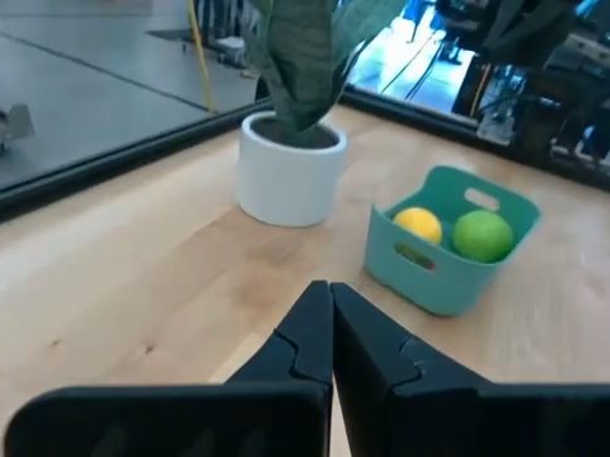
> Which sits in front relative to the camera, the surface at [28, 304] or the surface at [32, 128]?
The surface at [28, 304]
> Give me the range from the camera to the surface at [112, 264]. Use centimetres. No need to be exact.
Approximately 29 centimetres
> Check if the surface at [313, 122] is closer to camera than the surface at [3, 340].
No
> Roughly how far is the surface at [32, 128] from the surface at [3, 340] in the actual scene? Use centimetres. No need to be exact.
Approximately 226 centimetres
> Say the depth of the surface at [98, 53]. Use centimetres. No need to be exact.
Approximately 354 centimetres
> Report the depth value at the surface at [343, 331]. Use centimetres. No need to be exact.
Approximately 8 centimetres
